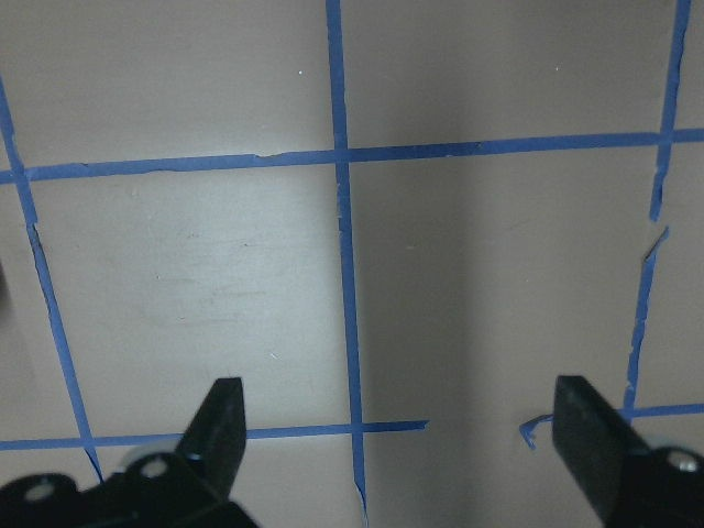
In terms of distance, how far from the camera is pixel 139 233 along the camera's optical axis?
0.397 m

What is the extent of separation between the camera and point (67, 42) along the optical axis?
35.2 centimetres

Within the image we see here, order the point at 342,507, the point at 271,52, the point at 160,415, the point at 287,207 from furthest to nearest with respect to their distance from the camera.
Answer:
the point at 342,507 > the point at 160,415 > the point at 287,207 > the point at 271,52

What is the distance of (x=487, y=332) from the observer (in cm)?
42.8

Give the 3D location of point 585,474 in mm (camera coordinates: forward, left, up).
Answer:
(123, -54, -51)

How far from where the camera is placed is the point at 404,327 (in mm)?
426

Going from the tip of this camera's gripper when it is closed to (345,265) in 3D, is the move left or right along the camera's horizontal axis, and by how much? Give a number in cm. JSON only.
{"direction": "left", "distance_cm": 2.3}

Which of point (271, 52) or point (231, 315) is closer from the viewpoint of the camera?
point (271, 52)

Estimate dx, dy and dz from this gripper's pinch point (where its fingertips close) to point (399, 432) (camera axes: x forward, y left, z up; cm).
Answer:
(30.0, -2.3, -11.4)

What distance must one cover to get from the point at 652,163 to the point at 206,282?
0.354m

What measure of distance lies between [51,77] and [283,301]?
0.231 metres

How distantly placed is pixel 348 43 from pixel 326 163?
84 mm

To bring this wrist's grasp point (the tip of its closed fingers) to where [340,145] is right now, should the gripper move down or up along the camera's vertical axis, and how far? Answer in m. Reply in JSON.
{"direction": "up", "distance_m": 0.124}

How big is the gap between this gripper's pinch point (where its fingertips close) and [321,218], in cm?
25.0

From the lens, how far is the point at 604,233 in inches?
15.78

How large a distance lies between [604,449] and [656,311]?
1.192 ft

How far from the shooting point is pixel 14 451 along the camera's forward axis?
1.509 ft

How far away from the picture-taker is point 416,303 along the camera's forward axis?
0.419 meters

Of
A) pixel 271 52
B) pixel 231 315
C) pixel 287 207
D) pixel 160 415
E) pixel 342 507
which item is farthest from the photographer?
pixel 342 507

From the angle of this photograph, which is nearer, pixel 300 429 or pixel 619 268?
pixel 619 268

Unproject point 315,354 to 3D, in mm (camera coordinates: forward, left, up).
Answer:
(433, 39, -78)

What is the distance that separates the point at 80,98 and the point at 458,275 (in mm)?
308

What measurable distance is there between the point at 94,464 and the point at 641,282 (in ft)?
1.643

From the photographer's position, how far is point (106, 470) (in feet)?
1.534

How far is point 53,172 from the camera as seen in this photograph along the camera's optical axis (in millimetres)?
380

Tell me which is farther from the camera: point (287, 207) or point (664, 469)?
point (287, 207)

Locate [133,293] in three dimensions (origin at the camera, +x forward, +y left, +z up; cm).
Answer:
(41.2, 18.2, -2.5)
